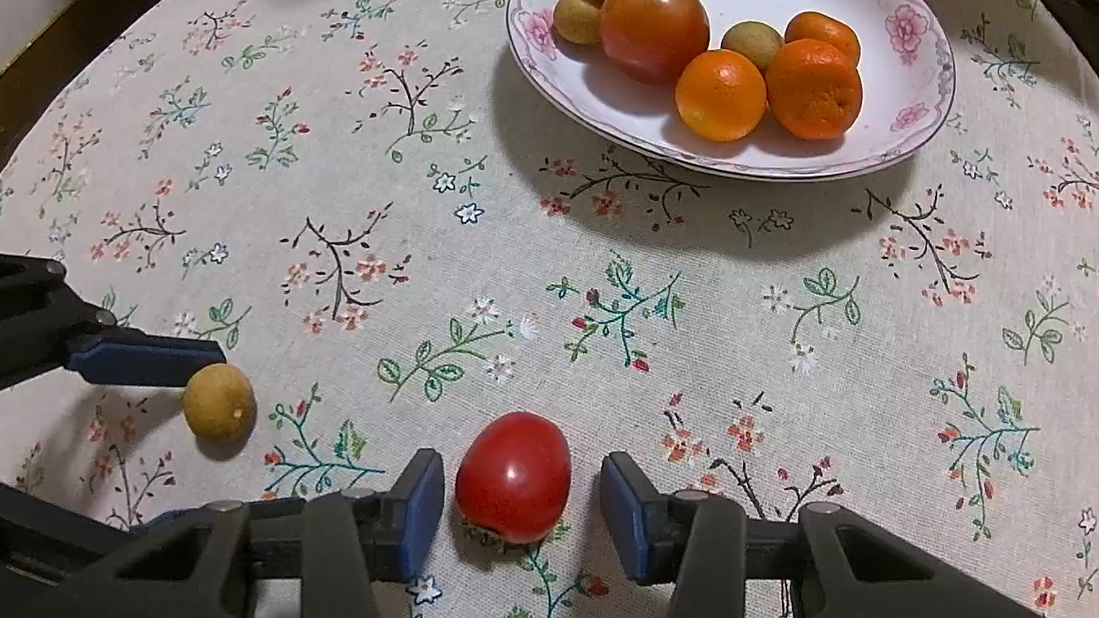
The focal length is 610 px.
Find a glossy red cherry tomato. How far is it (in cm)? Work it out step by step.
Position in the image: (512, 477)
Opposite edges: (489, 532), (546, 419)
Size in pixels = sqrt((546 - 489)^2 + (532 - 419)^2) = 127 px
Actual size ≈ 3.0 cm
Depth = focal length * actual size / size in pixels = 610 * 3.0 / 127 = 14.4 cm
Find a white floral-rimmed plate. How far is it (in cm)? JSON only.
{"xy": [914, 83], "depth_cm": 19.0}
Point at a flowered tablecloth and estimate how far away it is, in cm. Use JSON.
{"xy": [368, 149], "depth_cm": 24.0}
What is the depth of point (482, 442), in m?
0.140
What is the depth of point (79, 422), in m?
0.200
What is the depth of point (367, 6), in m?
0.290
